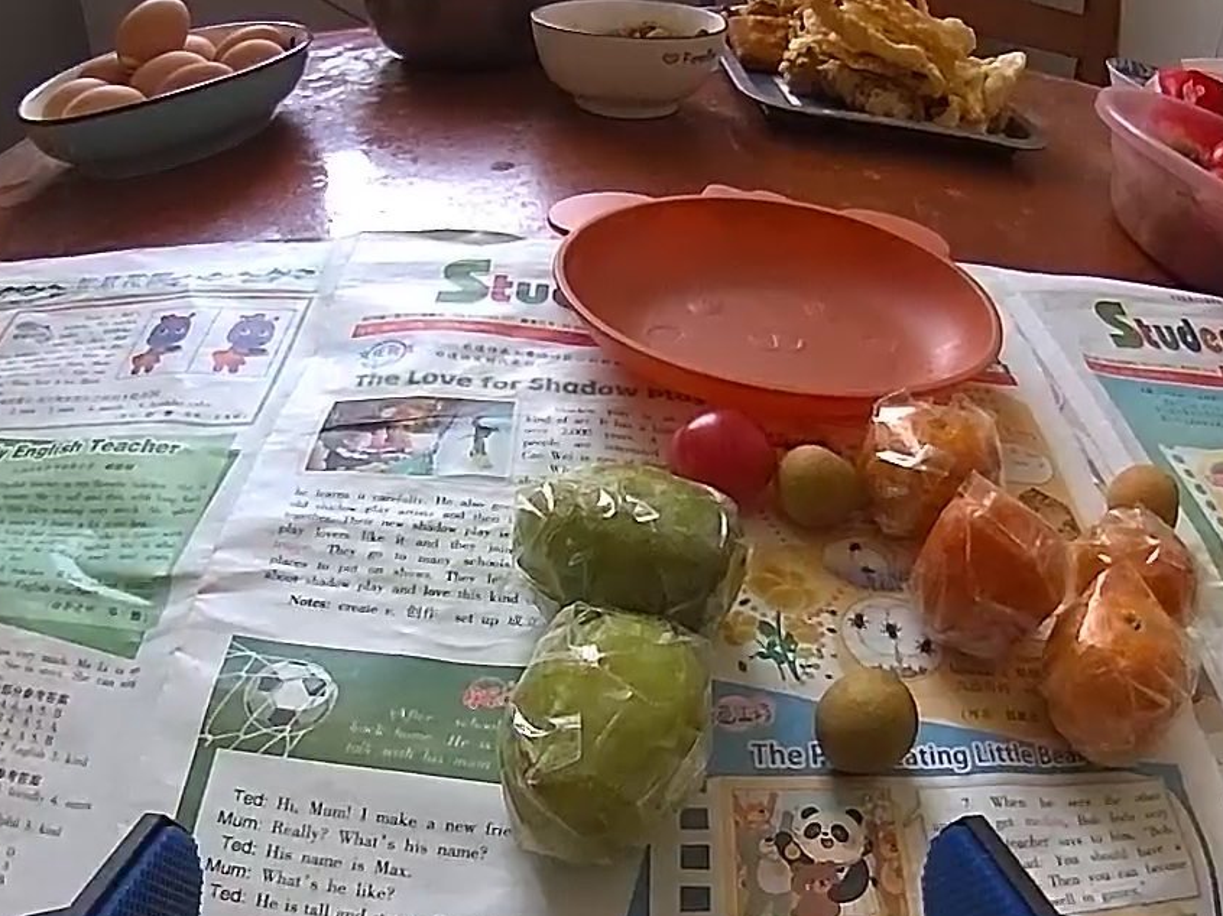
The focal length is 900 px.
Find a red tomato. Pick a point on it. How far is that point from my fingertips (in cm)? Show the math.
Where the fingertips would meet: at (553, 822), depth ≈ 13.1 cm
Red tomato: at (720, 450), depth ≈ 23.0 cm
Ahead = object depth − fingertip depth = 23.0 − 13.1 = 9.9 cm
Right of the fingertips ≈ 4.4 cm
Down from the fingertips ≈ -7.1 cm
Straight-line distance = √(ahead² + right² + down²) = √(9.9² + 4.4² + (-7.1)²) = 13.0 cm
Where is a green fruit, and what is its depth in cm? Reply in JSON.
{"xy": [609, 711], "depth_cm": 15.9}
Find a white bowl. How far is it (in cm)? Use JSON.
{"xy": [632, 78], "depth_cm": 42.2}
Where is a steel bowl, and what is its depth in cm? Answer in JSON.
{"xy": [456, 6], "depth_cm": 46.5}
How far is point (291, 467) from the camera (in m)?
0.25
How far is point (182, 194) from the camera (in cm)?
39.8
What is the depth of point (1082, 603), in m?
0.18
